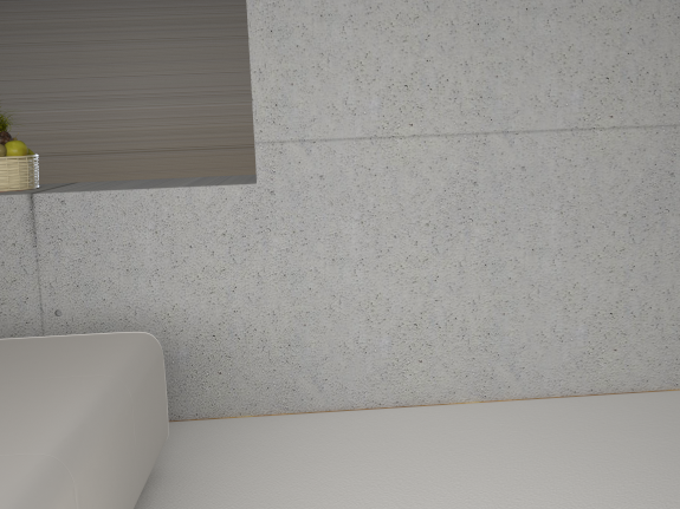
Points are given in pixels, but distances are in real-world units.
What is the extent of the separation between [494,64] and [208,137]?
442 cm

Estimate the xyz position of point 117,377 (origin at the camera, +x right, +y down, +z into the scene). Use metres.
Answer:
(-0.68, 0.38, 3.27)

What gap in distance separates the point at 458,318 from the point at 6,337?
194 cm

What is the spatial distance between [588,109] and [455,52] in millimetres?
628

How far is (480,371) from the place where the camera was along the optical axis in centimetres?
461

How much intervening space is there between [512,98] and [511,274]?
767 mm

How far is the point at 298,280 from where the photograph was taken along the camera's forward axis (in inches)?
179

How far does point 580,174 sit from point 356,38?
1132 mm

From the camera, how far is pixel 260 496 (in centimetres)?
359

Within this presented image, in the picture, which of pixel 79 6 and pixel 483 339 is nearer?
pixel 483 339

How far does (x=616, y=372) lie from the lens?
15.2 feet

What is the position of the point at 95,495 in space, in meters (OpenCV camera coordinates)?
(-0.62, 0.61, 2.70)

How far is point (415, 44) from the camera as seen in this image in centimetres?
442

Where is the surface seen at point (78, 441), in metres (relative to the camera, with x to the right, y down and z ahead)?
(-0.65, 0.47, 2.66)

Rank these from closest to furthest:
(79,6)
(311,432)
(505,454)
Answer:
(505,454), (311,432), (79,6)

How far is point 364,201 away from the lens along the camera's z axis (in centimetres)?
450

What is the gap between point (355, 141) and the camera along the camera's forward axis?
14.7 feet

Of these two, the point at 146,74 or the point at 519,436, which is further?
the point at 146,74

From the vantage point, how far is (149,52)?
8418 mm

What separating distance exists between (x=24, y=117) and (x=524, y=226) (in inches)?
206

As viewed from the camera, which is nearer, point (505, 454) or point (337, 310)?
point (505, 454)

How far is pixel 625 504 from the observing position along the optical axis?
3.31 metres

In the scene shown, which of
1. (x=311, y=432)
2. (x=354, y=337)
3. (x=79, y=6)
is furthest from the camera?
(x=79, y=6)
